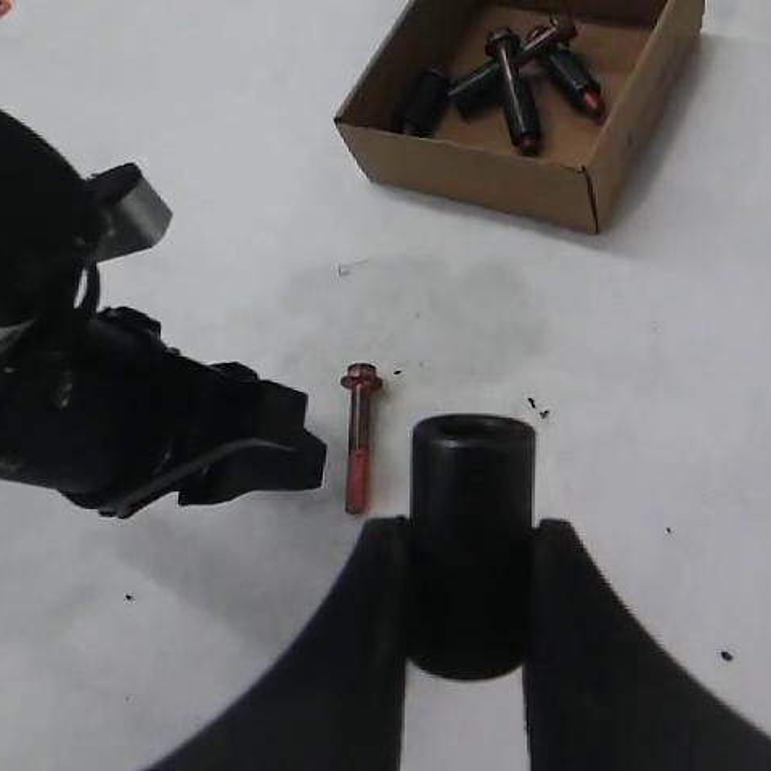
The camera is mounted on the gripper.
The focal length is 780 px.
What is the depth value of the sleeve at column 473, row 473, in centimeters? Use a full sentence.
The estimated depth of the sleeve at column 473, row 473 from the camera is 10 centimeters.
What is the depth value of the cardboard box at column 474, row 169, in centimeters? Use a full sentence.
The estimated depth of the cardboard box at column 474, row 169 from the camera is 41 centimeters.
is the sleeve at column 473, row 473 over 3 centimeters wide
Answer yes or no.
No.
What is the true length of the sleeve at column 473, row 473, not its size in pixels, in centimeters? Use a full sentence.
At its longest, the sleeve at column 473, row 473 measures roughly 4 centimeters.
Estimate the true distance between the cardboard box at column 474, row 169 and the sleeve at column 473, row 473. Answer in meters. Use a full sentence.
From the cardboard box at column 474, row 169 to the sleeve at column 473, row 473 it is 0.33 meters.
